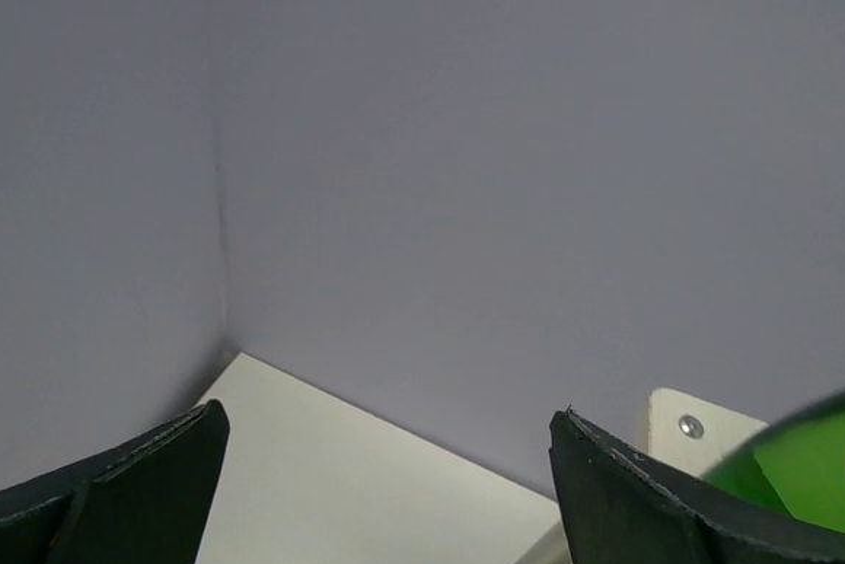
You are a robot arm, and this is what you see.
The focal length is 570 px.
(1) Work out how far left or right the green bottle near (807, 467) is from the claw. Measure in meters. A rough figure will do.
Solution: Close to 0.10 m to the right.
